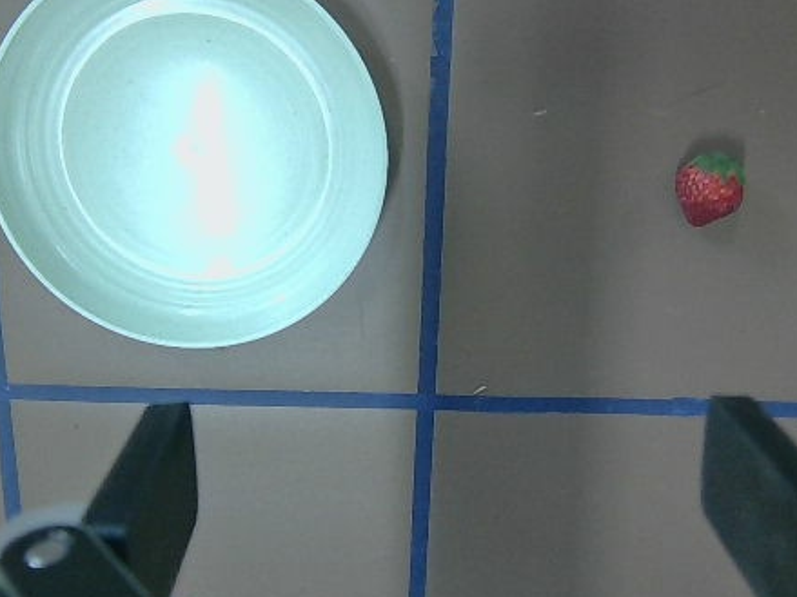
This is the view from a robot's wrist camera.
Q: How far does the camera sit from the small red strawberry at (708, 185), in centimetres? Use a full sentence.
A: The distance from the camera to the small red strawberry at (708, 185) is 41.3 cm.
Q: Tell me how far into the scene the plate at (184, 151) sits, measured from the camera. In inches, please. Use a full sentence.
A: Relative to the camera, the plate at (184, 151) sits at a depth of 16.9 in.
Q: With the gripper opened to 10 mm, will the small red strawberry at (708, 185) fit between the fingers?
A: no
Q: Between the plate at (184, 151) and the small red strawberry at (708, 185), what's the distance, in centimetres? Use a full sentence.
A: The distance separating the plate at (184, 151) and the small red strawberry at (708, 185) is roughly 26.0 cm.
